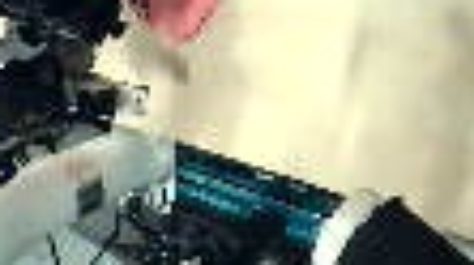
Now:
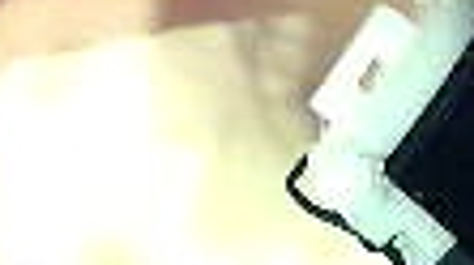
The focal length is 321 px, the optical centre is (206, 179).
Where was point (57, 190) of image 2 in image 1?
[271, 30]
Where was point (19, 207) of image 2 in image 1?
[230, 57]
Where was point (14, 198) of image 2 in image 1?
[228, 51]
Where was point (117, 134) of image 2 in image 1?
out of view
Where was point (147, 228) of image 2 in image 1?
[338, 40]
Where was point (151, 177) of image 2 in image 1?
[343, 2]
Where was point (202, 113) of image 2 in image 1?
out of view
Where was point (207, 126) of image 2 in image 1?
out of view
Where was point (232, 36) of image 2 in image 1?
out of view
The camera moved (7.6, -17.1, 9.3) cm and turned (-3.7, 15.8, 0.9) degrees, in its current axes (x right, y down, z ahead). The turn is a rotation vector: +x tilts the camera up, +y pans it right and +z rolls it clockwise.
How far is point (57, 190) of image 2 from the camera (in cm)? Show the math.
Match in image 1: (271, 30)
Lens distortion: too large to triangulate
Depth by eye ≈ 19.8 cm
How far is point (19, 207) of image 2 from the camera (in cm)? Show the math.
Match in image 1: (230, 57)
Lens distortion: too large to triangulate
Depth by eye ≈ 22.3 cm
